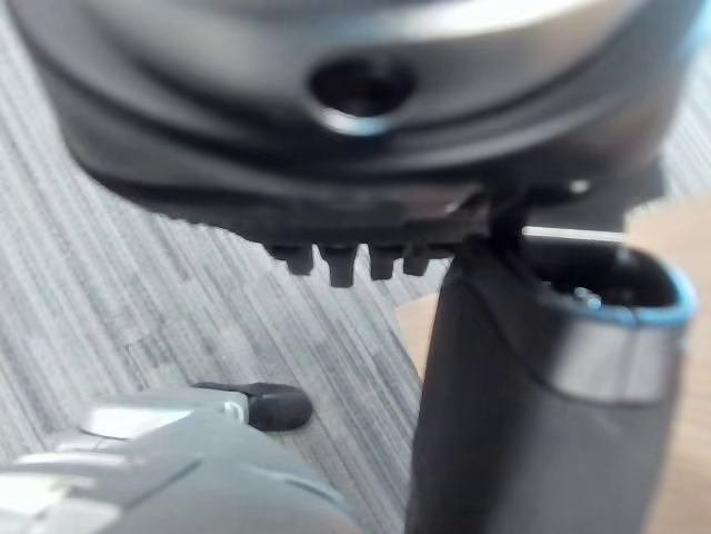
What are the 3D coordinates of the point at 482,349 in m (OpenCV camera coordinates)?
(0.022, 0.013, 0.066)

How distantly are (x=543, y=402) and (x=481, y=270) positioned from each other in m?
0.028

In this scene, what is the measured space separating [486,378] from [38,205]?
26.33 inches

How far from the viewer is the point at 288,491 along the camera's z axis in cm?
12.4

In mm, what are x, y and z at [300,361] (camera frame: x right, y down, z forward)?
(-116, 122, 546)

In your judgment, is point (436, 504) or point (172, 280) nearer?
point (436, 504)

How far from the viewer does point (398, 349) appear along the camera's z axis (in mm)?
600

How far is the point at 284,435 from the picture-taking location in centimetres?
52.1

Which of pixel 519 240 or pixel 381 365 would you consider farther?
pixel 381 365

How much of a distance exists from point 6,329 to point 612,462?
663mm

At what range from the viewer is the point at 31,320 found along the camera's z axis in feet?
1.479

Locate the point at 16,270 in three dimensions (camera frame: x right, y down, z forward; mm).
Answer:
(-499, -24, 455)

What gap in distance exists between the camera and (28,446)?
1.396 feet

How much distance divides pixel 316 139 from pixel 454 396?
60mm

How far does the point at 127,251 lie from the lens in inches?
19.69

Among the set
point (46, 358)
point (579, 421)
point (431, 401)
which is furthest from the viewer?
point (46, 358)

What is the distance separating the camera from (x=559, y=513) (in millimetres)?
67

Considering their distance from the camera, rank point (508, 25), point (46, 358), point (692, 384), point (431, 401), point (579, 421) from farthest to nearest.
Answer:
point (46, 358) → point (692, 384) → point (431, 401) → point (579, 421) → point (508, 25)

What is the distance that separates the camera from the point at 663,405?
0.062 metres

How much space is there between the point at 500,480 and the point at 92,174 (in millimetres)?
96

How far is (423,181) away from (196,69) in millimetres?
33

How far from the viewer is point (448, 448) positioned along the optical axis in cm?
7.9
